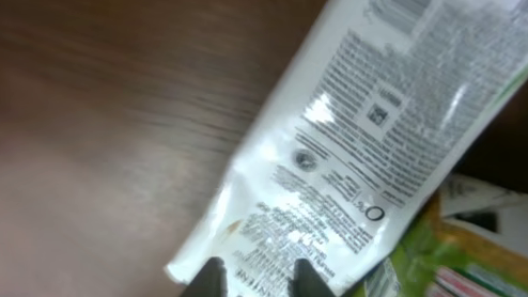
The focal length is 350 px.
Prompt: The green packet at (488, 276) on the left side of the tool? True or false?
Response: False.

